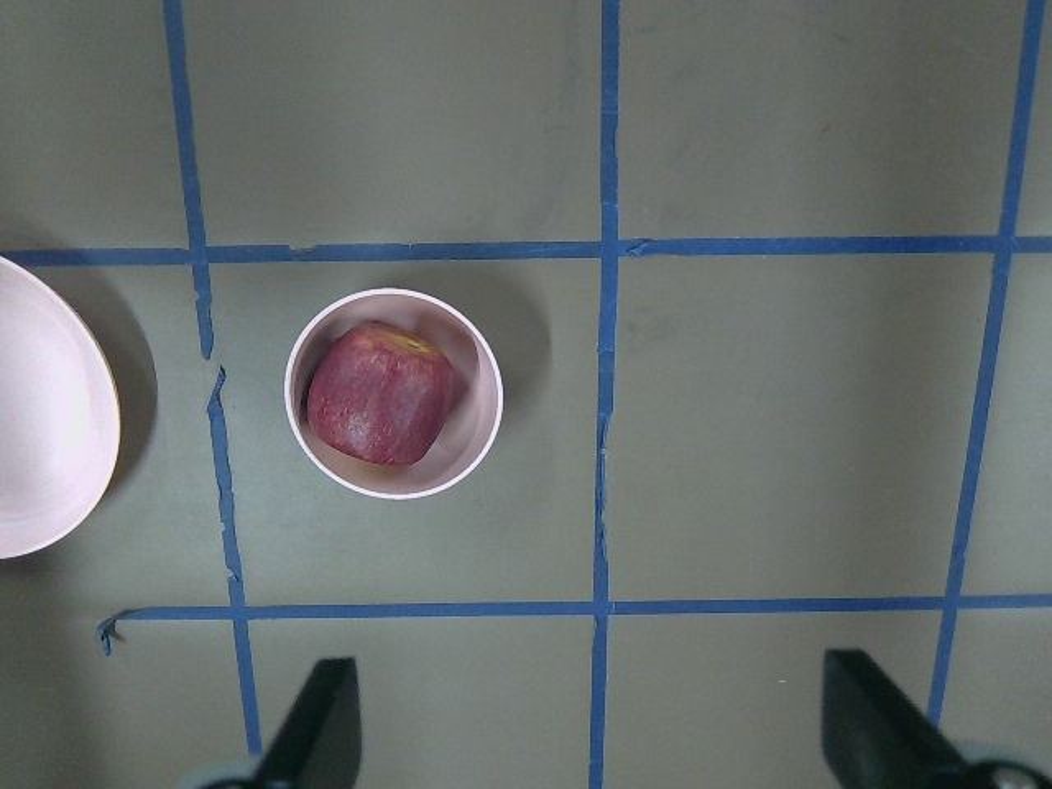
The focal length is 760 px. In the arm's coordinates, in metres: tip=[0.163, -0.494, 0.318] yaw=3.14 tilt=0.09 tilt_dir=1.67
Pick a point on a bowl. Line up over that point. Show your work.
Bowl: at (480, 413)
Spot straight below the gripper: (547, 391)
Offset right in the image ~ -0.040 m
Offset up in the image ~ -0.008 m
Image right, in the arm's axes = (cos(yaw), sin(yaw)) = (cos(3.14), sin(3.14)) = (-1.000, 0.002)
Image up, in the arm's axes = (-sin(yaw), cos(yaw)) = (-0.002, -1.000)
Move = offset right * image right + offset up * image up = -0.040 * (-1.000, 0.002) + (-0.008) * (-0.002, -1.000) = (0.040, 0.008) m
Goal = tip + move = (0.163, -0.494) + (0.040, 0.008) = (0.203, -0.486) m
Length of the move = sqrt(0.040**2 + 0.008**2) = 0.041 m
Already lined up (within 0.02 m)? 0.041 >= 0.02, so no
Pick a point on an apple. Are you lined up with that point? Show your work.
Apple: at (378, 396)
Spot straight below the gripper: (547, 391)
Offset right in the image ~ -0.093 m
Offset up in the image ~ 0.011 m
Image right, in the arm's axes = (cos(yaw), sin(yaw)) = (cos(3.14), sin(3.14)) = (-1.000, 0.002)
Image up, in the arm's axes = (-sin(yaw), cos(yaw)) = (-0.002, -1.000)
Move = offset right * image right + offset up * image up = -0.093 * (-1.000, 0.002) + 0.011 * (-0.002, -1.000) = (0.093, -0.011) m
Goal = tip + move = (0.163, -0.494) + (0.093, -0.011) = (0.256, -0.505) m
Length of the move = sqrt(0.093**2 + (-0.011)**2) = 0.094 m
Lined up (within 0.02 m)? 0.094 >= 0.02, so no
